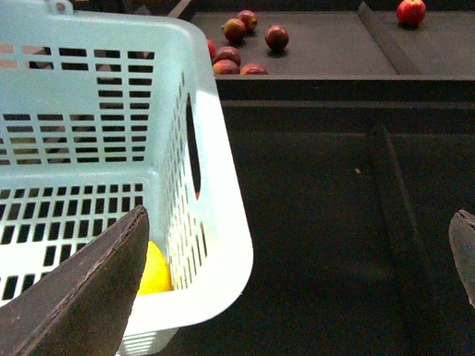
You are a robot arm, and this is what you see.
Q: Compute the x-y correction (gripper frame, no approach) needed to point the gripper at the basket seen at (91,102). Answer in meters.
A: Shift 0.187 meters to the left and 0.082 meters down.
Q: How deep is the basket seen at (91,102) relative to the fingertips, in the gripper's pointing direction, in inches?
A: About 10.2 inches.
